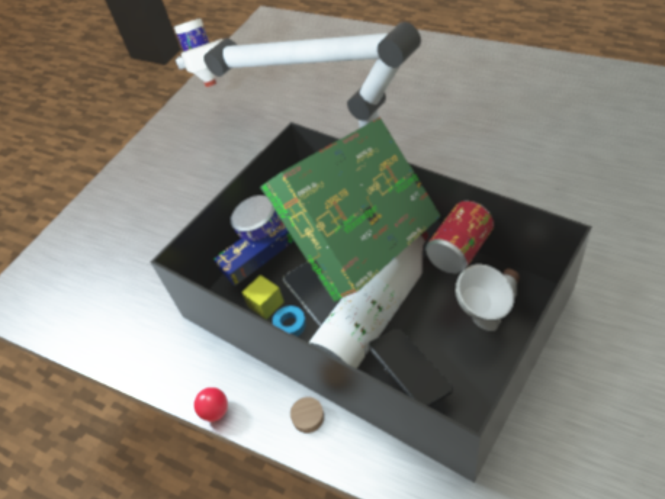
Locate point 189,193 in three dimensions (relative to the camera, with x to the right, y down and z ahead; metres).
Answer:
(-0.318, -0.125, 1.383)

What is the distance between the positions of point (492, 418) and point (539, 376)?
0.22 meters

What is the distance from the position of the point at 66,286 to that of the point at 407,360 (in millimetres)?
719

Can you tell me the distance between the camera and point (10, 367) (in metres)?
2.07

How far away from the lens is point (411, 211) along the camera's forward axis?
1060mm

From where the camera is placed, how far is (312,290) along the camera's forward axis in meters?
1.15

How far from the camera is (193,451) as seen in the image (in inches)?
70.66

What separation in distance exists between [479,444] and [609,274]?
479 millimetres

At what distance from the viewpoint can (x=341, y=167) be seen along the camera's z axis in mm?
980

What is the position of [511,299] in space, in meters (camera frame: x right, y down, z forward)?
(0.295, 0.082, 1.003)

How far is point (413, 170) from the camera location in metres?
1.11

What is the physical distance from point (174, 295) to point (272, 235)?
0.657 ft

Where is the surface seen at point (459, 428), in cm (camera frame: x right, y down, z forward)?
(16.4, 23.1, 78.9)

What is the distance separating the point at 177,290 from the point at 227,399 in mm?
205

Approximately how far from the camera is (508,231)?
1.07 m

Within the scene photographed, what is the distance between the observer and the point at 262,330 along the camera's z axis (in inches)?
37.70

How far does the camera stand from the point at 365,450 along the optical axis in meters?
0.96
